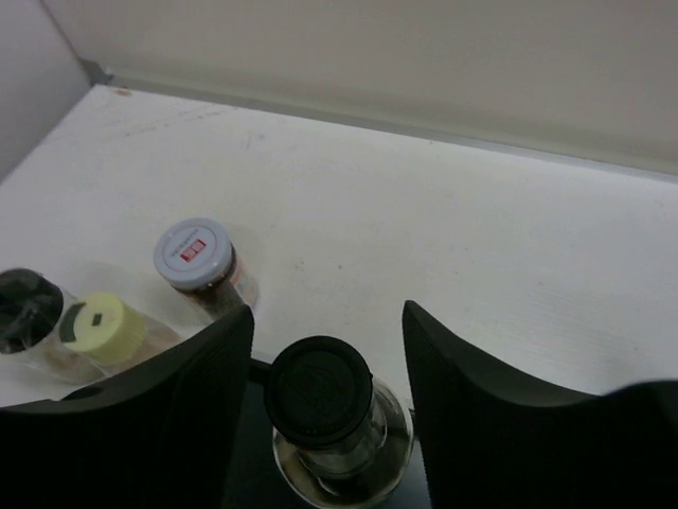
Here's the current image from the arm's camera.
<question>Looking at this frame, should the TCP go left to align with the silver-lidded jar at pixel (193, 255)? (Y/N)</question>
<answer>Y</answer>
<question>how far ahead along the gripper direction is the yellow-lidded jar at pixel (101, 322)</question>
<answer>2.9 inches</answer>
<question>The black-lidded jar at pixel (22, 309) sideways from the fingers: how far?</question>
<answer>left 9.0 inches</answer>
